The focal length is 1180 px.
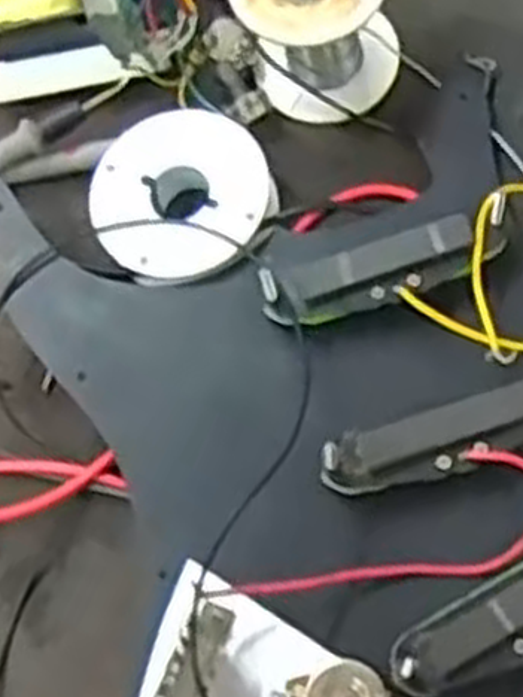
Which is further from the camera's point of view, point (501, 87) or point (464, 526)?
point (501, 87)

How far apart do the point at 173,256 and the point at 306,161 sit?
0.06m

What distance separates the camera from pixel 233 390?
1.258 feet

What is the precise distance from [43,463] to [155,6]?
16.2 centimetres

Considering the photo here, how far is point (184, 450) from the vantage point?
14.90 inches

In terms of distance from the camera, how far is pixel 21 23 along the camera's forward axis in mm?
424

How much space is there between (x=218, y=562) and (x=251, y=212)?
0.380 feet

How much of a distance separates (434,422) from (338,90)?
0.13 metres

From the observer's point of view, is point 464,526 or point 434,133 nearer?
point 464,526

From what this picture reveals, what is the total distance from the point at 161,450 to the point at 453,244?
11.4cm

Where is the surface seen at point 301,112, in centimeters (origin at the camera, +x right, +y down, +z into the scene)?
(1.5, -8.6, 42.5)

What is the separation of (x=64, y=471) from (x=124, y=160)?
0.356ft

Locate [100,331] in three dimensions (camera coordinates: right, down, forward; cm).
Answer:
(-5.3, -0.6, 39.7)

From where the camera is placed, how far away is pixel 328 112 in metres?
0.42

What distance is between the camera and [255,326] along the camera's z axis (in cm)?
38.9

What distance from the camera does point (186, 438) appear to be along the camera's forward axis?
379 mm

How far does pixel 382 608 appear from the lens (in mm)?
360

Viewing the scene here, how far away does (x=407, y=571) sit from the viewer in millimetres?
360

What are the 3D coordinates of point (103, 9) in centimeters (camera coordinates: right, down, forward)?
(-5.2, -11.2, 38.7)

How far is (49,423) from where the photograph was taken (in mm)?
406
